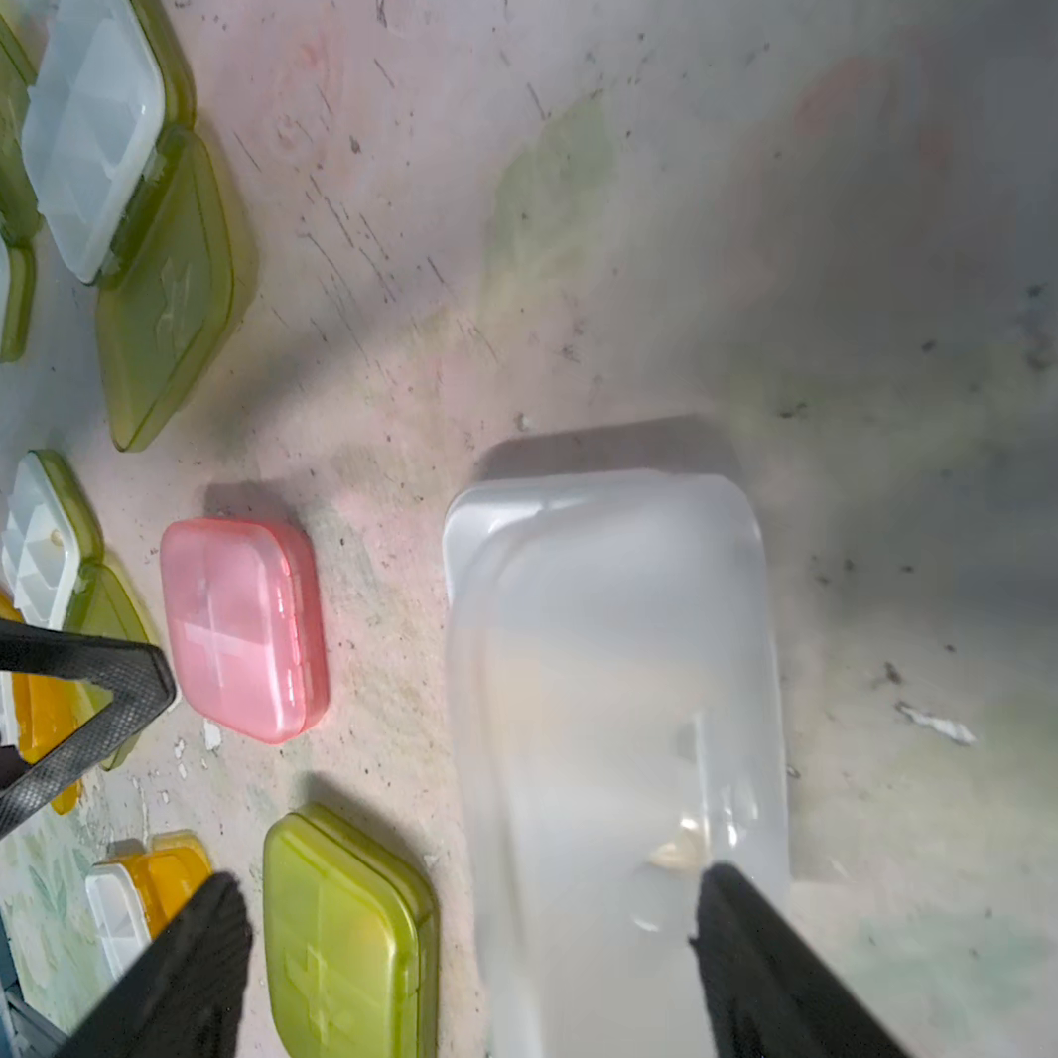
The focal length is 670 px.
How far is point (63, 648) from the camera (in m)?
0.166
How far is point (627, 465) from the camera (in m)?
0.149
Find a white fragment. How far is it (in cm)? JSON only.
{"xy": [944, 727], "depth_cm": 11.9}
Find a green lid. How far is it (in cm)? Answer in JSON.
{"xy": [170, 297], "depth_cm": 23.0}
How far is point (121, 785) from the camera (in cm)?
37.1
